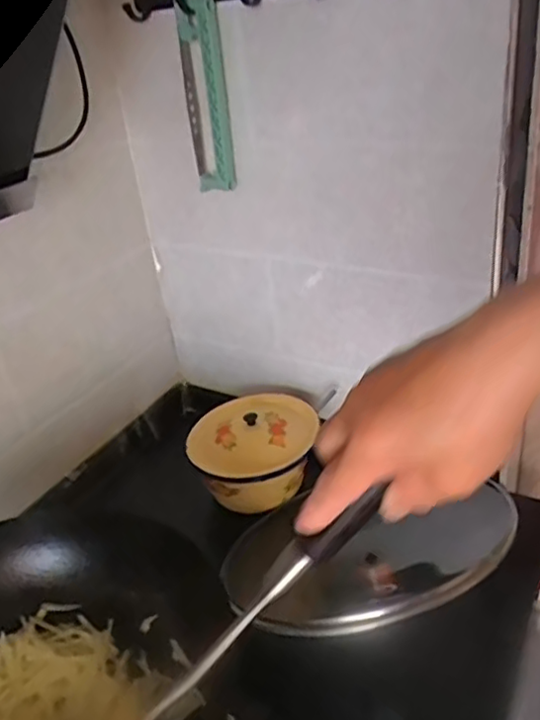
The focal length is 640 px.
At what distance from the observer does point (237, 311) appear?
88.9cm

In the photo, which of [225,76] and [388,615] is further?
[225,76]

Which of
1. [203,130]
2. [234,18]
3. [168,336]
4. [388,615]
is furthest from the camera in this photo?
[168,336]

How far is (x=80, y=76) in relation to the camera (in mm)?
739

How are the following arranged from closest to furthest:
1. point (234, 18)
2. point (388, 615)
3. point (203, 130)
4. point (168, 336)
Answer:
point (388, 615) → point (234, 18) → point (203, 130) → point (168, 336)

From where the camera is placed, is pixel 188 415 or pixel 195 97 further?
pixel 188 415

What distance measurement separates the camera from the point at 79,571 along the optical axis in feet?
2.014

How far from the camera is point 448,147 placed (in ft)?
2.126

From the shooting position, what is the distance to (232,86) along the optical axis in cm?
73.7

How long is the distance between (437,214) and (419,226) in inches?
0.92

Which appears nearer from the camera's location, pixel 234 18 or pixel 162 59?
pixel 234 18

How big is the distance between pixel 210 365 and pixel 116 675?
0.517m

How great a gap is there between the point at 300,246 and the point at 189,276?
19.0cm

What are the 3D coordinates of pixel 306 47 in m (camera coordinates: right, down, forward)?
(0.038, -0.325, 0.662)

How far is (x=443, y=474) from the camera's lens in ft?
0.938

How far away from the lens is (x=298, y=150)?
2.374ft

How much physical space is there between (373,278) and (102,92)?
1.429ft

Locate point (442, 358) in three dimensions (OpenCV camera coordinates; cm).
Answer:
(7.6, -0.1, 28.1)

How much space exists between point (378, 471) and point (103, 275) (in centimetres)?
64.8

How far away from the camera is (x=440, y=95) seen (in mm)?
623

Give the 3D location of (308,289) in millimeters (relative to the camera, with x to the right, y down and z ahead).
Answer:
(48, -89, 808)

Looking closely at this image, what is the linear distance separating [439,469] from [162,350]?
2.512 feet

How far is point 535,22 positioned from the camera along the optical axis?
57.1cm
